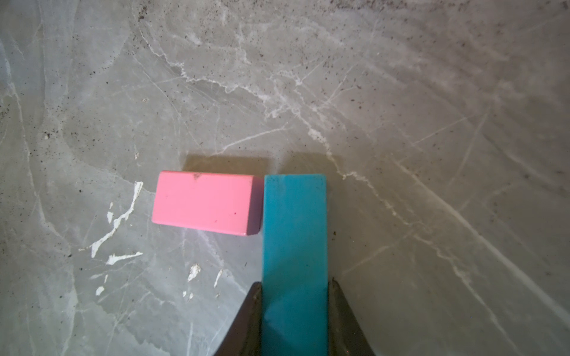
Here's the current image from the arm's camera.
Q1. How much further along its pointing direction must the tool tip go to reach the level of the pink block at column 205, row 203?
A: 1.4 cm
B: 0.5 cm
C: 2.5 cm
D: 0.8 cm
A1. C

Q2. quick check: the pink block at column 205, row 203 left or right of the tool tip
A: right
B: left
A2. B

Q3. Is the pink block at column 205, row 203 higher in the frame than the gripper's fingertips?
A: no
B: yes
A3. B

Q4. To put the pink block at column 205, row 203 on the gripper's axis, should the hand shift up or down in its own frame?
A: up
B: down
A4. A

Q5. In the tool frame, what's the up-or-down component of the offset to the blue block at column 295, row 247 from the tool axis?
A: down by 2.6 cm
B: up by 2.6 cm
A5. B

